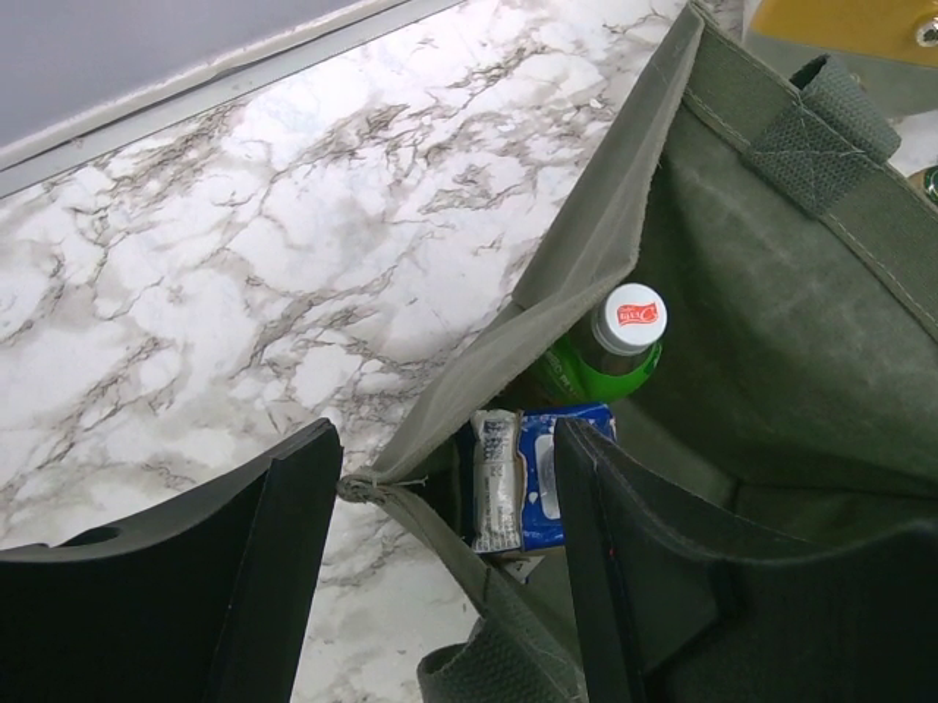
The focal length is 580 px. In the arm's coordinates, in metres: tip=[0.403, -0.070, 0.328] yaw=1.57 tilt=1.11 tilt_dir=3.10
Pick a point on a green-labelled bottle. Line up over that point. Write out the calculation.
Green-labelled bottle: pixel (601, 362)
Spot straight below the gripper: (428, 474)
Gap right in the picture ≈ 0.080 m
Gap up in the picture ≈ 0.046 m
Picture right, in the arm's axes = (cos(yaw), sin(yaw)) = (cos(1.57), sin(1.57)) = (0.001, 1.000)
Picture up, in the arm's axes = (-sin(yaw), cos(yaw)) = (-1.000, 0.001)
Move = gap right × picture right + gap up × picture up = 0.080 × (0.001, 1.000) + 0.046 × (-1.000, 0.001) = (-0.046, 0.080) m
Goal = tip + move = (0.403, -0.070) + (-0.046, 0.080) = (0.357, 0.010) m
Distance to move = √((-0.046)² + 0.080²) = 0.092 m
Lined up to begin with (within 0.02 m)? 0.092 ≥ 0.02, so no
